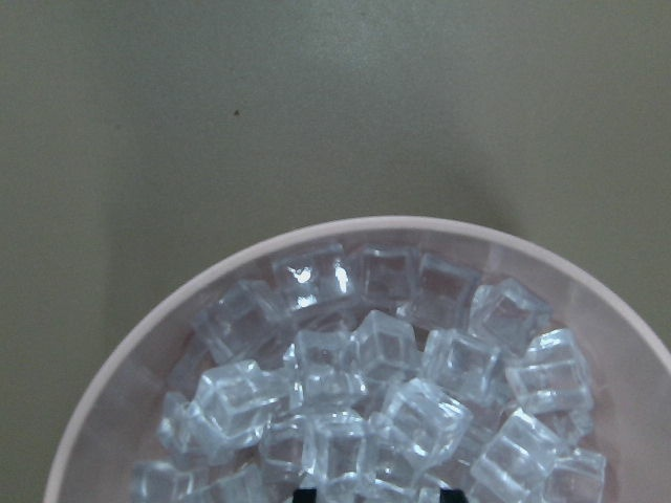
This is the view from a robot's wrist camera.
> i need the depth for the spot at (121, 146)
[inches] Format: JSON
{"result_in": 8.8}
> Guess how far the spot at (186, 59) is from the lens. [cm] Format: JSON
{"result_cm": 22.2}
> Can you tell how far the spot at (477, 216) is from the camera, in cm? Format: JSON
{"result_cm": 23.3}
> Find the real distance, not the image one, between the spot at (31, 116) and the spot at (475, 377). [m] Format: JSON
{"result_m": 0.221}
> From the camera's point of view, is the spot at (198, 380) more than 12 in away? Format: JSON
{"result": false}
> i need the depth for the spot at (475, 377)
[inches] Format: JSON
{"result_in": 6.5}
